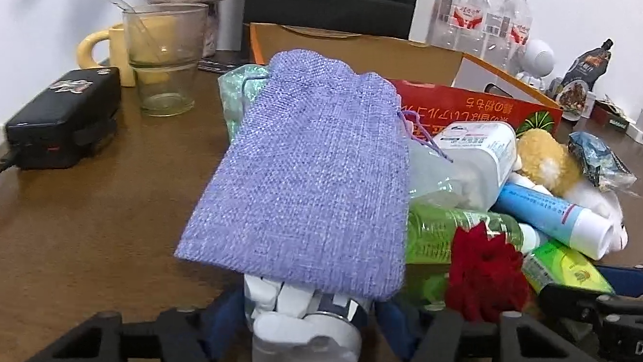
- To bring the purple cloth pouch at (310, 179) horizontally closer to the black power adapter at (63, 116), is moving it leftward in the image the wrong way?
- No
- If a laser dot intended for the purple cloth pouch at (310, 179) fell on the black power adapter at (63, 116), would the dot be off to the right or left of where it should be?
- Left
